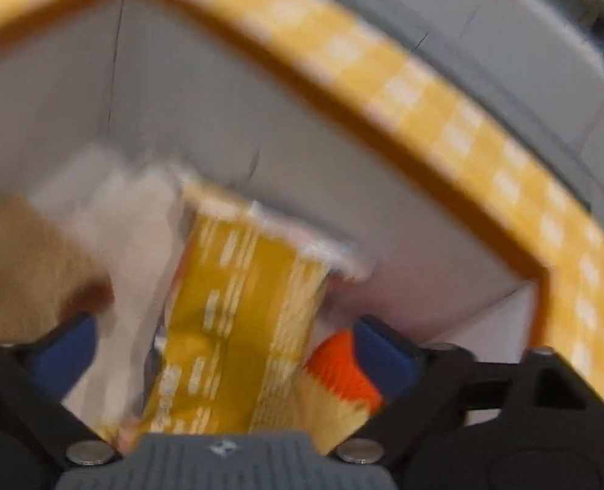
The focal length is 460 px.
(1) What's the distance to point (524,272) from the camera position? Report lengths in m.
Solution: Measured from the camera, point (524,272) is 0.148 m away.
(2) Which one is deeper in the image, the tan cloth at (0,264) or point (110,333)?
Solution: Between point (110,333) and the tan cloth at (0,264), the more distant from the lens is point (110,333).
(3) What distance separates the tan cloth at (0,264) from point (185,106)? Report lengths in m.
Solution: The real-world distance between the tan cloth at (0,264) and point (185,106) is approximately 0.095 m.
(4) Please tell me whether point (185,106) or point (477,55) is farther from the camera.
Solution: Of the two, point (185,106) and point (477,55), the farther is point (477,55).
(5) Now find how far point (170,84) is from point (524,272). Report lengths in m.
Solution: Point (524,272) and point (170,84) sit about 0.151 m from each other.
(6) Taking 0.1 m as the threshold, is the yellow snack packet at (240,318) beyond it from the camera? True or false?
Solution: true
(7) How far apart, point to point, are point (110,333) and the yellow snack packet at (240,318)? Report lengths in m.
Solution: Measured in 3D, the distance from point (110,333) to the yellow snack packet at (240,318) is 0.058 m.
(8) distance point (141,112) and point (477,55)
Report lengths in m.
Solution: Point (141,112) and point (477,55) sit about 1.443 m from each other.
